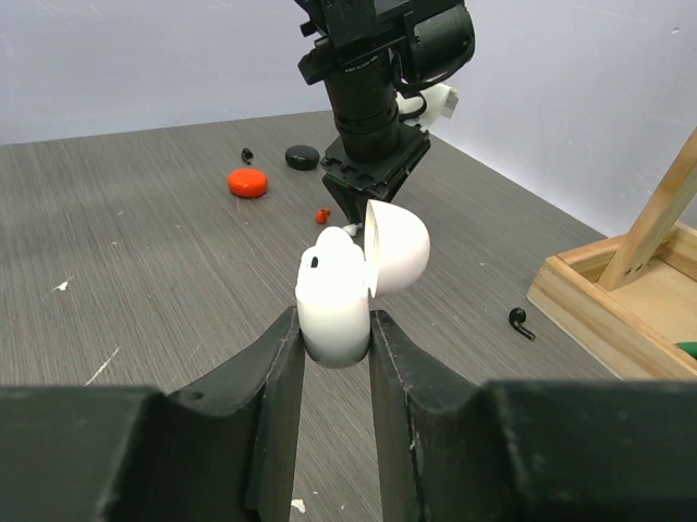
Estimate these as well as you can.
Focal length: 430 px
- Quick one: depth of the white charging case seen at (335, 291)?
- Somewhere near 11.5cm.
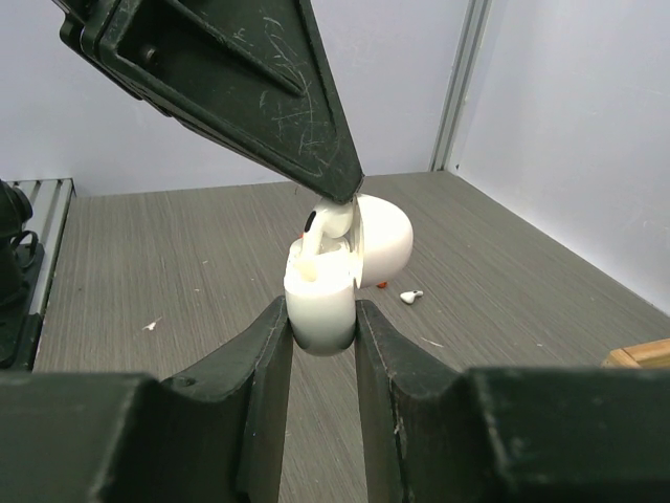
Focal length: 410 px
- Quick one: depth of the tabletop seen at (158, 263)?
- Somewhere near 50.6cm.
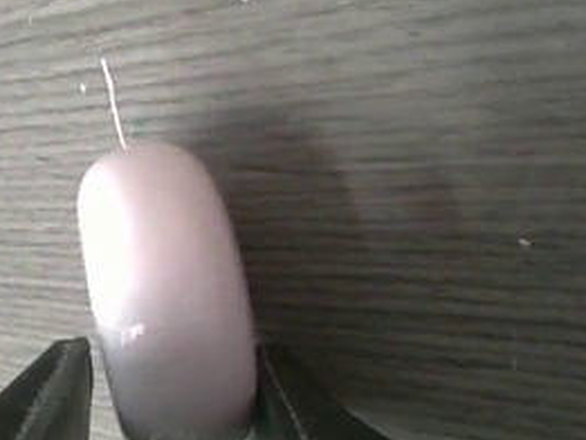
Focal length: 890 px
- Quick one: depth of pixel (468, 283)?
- Somewhere near 12.9cm.
